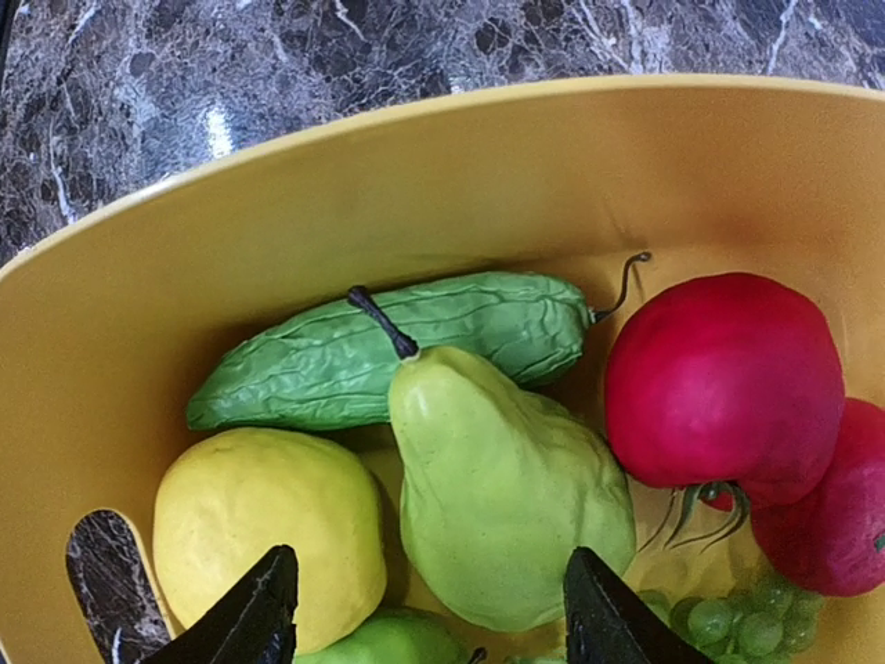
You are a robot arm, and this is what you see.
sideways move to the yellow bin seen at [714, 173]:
Right 5.7 cm.
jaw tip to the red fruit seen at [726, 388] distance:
7.9 cm.
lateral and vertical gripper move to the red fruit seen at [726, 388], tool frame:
Right 6.9 cm, then up 3.4 cm.
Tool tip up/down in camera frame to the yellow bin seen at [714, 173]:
Up.
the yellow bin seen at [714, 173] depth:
8.0 cm.
